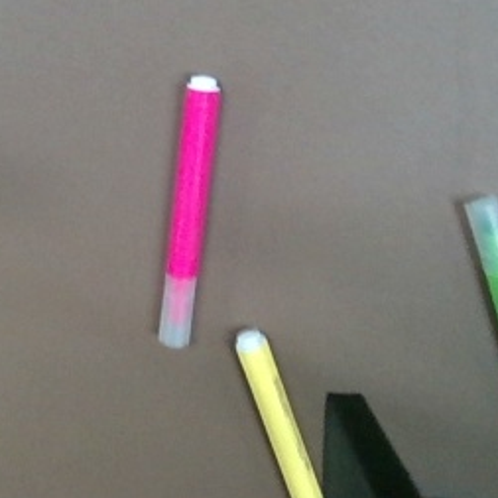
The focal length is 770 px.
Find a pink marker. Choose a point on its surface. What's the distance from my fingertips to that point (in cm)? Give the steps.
Where the fingertips would meet: pixel (101, 438), depth ≈ 16.4 cm
Pink marker: pixel (191, 203), depth ≈ 36.2 cm
Forward = object depth − fingertip depth = 36.2 − 16.4 = 19.8 cm
Right of the fingertips ≈ 3.0 cm
Down from the fingertips ≈ -3.7 cm
Distance = √(forward² + right² + down²) = √(19.8² + 3.0² + (-3.7)²) = 20.4 cm
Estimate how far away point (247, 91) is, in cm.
36.4
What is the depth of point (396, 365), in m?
0.38
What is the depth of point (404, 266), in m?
0.37
